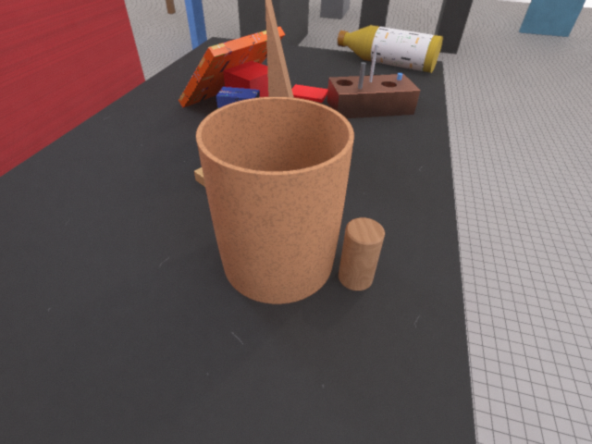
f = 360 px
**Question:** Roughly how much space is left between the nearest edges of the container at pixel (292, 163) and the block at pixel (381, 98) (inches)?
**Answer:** approx. 9.4 inches

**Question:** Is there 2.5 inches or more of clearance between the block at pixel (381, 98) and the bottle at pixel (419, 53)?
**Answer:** yes

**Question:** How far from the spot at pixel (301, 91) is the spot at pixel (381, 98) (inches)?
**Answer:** approx. 5.5 inches

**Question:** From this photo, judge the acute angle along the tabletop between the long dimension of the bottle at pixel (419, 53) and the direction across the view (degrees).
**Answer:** approx. 28 degrees

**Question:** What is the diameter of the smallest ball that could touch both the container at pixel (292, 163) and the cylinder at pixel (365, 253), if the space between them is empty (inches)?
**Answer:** approx. 0.2 inches

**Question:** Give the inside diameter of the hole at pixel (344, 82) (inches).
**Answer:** approx. 1.0 inches

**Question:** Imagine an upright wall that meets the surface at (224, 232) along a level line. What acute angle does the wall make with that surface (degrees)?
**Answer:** approx. 1 degree

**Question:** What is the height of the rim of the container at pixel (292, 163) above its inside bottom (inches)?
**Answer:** approx. 5.0 inches

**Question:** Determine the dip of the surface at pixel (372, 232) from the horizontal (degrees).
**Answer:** approx. 0 degrees

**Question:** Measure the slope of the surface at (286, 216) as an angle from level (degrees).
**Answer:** approx. 90 degrees

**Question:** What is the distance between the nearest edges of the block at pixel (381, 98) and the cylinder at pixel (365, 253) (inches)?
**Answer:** approx. 11.3 inches

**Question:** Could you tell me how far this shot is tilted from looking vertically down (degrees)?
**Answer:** approx. 47 degrees

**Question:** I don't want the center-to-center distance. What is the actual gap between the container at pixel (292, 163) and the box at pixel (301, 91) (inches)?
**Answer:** approx. 11.4 inches

